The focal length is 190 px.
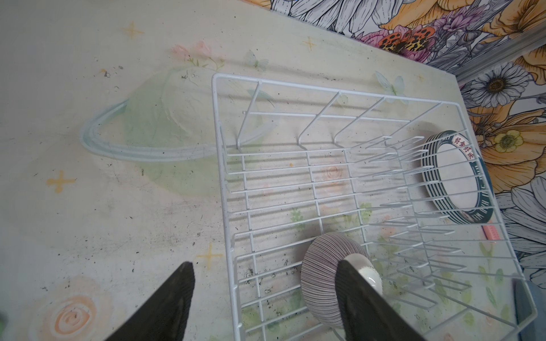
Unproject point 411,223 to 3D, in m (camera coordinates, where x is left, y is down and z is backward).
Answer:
(-0.299, 0.114, -0.394)

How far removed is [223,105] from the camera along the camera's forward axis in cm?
30.8

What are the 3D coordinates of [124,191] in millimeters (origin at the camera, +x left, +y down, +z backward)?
(171, 32, -233)

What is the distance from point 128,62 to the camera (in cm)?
27.1

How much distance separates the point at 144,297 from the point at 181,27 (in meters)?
0.363

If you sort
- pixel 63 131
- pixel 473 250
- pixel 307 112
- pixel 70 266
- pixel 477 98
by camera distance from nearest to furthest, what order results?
pixel 70 266 < pixel 63 131 < pixel 307 112 < pixel 473 250 < pixel 477 98

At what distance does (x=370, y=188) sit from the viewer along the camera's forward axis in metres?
0.379

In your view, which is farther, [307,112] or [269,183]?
[307,112]

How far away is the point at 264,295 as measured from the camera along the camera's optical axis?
0.262 meters

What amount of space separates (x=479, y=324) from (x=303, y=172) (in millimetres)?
484

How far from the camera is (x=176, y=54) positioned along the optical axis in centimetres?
29.9

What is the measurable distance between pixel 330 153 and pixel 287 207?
135mm

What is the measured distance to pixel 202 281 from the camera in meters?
0.240

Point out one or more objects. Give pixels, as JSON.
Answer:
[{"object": "white wire dish rack", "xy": [225, 182]}]

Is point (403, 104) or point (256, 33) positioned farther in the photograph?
point (403, 104)

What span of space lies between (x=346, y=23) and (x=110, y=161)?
0.553m

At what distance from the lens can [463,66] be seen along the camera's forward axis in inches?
25.23

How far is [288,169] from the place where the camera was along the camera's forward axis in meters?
0.322
